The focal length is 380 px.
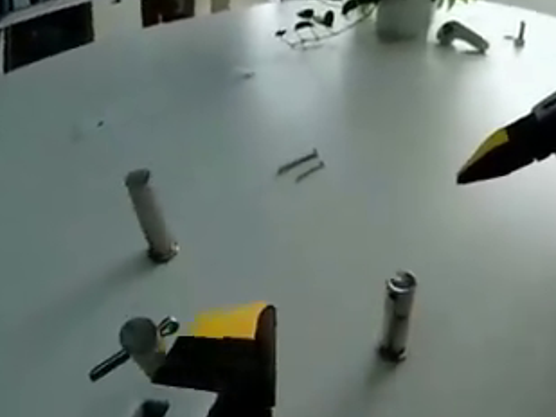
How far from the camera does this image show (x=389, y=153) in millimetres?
374

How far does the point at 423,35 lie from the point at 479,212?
0.645 meters

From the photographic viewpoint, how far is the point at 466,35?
689 mm

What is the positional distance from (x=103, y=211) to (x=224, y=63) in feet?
1.352

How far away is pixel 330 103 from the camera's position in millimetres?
480

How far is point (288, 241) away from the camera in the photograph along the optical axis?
28.6 cm

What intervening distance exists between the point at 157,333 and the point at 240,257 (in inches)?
4.97

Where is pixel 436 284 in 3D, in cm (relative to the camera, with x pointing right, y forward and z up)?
(10.2, 23.6, -5.4)

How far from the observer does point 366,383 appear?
7.50 inches

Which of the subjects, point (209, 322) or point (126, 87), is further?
point (126, 87)

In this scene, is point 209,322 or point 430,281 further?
point 430,281

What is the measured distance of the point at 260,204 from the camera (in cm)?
32.5

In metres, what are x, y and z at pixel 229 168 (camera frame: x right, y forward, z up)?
(-0.048, 0.371, 0.037)

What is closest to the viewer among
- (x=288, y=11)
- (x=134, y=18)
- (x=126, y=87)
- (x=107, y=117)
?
(x=107, y=117)

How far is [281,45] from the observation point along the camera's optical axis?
0.727 metres

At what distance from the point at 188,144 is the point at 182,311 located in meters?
0.220

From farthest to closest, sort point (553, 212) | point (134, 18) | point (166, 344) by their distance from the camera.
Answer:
point (134, 18), point (553, 212), point (166, 344)

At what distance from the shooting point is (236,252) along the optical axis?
0.282 metres

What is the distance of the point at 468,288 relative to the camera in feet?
0.750

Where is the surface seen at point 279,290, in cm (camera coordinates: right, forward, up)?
(-0.1, 25.1, -5.4)

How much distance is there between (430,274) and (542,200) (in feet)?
0.490

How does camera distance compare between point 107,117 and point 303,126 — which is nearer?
point 303,126

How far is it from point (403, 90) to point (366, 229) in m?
0.311
